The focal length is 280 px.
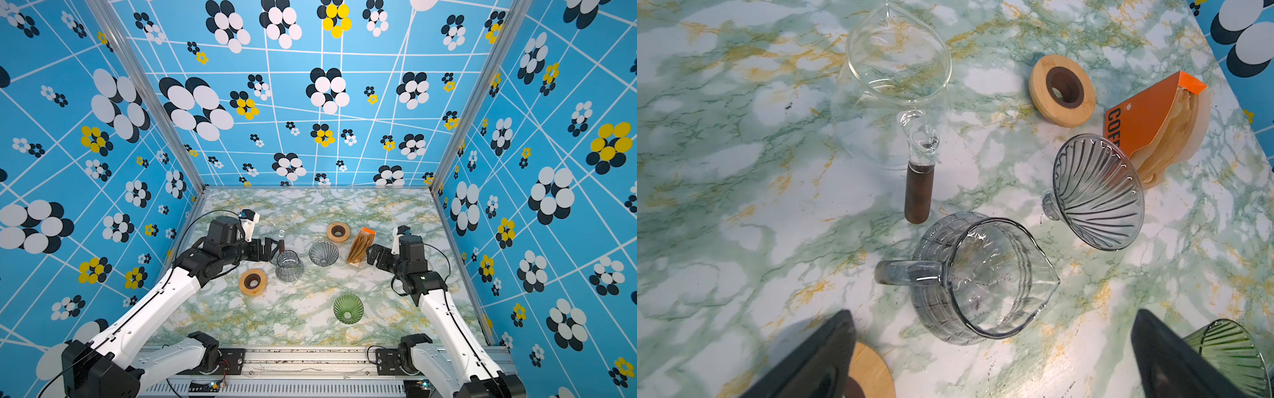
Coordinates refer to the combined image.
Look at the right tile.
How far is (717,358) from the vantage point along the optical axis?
248 mm

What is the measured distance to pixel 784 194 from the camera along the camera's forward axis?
0.908 feet

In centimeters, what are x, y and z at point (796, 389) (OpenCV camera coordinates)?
(-3.8, 4.2, 8.1)

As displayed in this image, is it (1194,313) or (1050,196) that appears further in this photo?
(1194,313)

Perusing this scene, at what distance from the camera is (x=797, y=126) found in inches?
11.41

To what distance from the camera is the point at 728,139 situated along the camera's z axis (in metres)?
0.274

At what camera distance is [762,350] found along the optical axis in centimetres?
25.5

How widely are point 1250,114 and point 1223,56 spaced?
5.45 inches

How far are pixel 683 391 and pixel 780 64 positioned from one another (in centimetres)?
25.4

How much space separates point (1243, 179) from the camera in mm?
452

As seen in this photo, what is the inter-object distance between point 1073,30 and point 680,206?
20.04 inches

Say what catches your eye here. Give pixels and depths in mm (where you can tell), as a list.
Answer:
- green glass dripper (1232, 355)
- open orange box (1158, 122): 301 mm
- grey ribbed glass dripper (1098, 191)
- grey glass pitcher (981, 276)
- dark wooden handle (919, 195): 236 mm

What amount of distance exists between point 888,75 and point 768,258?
0.662ft

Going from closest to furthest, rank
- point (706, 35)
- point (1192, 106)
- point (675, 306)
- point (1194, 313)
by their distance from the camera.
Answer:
point (675, 306), point (706, 35), point (1192, 106), point (1194, 313)

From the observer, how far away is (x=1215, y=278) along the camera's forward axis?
38.7cm

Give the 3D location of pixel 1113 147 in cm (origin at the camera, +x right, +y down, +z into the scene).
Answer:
(17.1, -5.2, 28.4)

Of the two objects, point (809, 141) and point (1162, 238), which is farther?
point (1162, 238)

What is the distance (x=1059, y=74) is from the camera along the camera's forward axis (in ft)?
1.181
